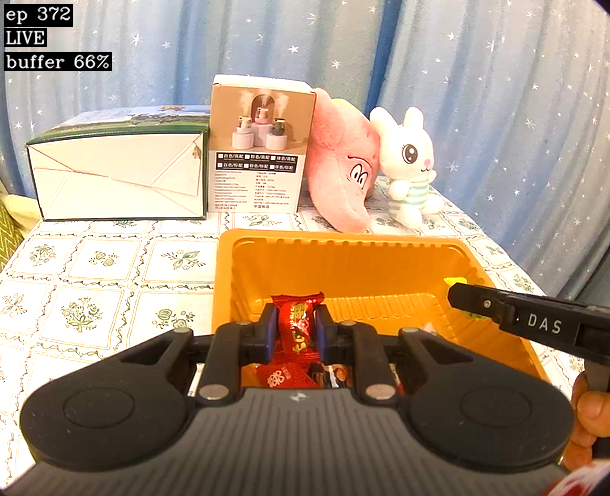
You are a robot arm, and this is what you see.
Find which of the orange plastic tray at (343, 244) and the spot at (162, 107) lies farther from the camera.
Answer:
the spot at (162, 107)
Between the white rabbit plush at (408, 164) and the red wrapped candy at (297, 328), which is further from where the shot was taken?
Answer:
the white rabbit plush
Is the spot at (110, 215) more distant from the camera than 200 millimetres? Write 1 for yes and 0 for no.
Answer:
1
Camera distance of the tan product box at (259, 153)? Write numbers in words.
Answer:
three hundred sixty-five millimetres
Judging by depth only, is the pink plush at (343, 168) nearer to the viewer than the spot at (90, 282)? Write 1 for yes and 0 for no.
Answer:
0
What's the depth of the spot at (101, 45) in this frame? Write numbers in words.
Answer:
four hundred sixty-six millimetres
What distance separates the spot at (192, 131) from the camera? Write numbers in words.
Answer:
three hundred eight millimetres
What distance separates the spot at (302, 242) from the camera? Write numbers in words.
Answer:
two hundred fifty-eight millimetres
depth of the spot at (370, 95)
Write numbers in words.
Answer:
five hundred forty-two millimetres
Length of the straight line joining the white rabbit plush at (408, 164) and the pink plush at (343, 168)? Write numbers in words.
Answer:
one hundred millimetres
